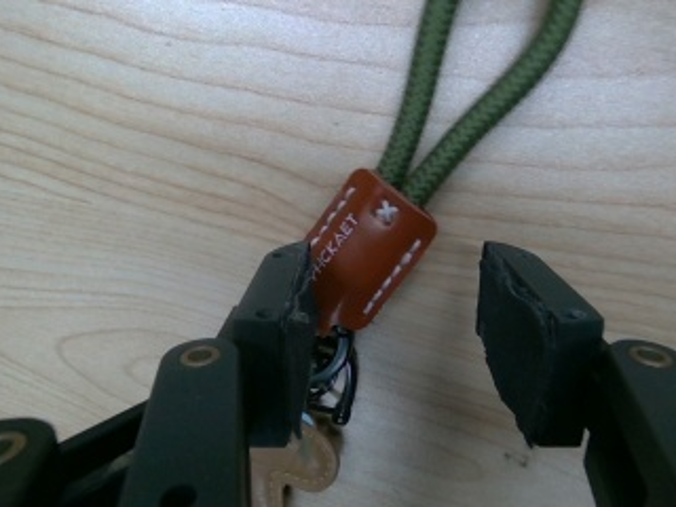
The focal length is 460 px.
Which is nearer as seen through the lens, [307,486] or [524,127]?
[524,127]

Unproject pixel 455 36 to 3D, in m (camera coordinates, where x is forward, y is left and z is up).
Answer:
(0.105, -0.027, 0.050)

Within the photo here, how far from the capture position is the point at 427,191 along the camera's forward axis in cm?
10.4

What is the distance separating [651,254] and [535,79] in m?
0.051

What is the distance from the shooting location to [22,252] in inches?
5.19

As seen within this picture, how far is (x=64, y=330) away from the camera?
0.442ft

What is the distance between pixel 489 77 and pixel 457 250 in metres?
0.042

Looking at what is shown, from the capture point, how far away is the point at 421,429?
4.88 inches

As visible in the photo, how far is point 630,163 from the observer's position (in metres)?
0.104

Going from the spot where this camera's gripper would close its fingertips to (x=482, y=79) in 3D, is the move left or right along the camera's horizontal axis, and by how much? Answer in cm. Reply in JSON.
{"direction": "right", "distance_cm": 1.9}

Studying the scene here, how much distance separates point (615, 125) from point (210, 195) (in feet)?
0.329

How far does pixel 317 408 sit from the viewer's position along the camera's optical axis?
0.124 meters

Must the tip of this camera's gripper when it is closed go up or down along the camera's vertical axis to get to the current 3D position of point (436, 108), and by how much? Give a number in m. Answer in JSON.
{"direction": "up", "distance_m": 0.041}

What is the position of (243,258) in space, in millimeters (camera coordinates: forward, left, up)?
(123, 25, -1)

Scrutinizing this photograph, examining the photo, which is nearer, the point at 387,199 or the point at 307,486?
the point at 387,199

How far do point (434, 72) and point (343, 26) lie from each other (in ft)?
0.082

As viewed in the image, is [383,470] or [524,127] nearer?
[524,127]

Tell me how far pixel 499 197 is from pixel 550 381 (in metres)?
0.053

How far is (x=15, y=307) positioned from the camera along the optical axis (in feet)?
0.445

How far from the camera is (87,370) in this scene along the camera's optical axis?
136mm

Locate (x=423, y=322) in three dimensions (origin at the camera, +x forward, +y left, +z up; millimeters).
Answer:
(118, -22, -18)

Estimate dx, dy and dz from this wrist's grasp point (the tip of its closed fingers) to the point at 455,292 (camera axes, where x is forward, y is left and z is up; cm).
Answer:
(0.4, -1.6, -0.4)

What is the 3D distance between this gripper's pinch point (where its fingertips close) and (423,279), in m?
0.009

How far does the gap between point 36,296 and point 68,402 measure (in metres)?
0.033

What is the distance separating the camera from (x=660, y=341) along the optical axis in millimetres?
110
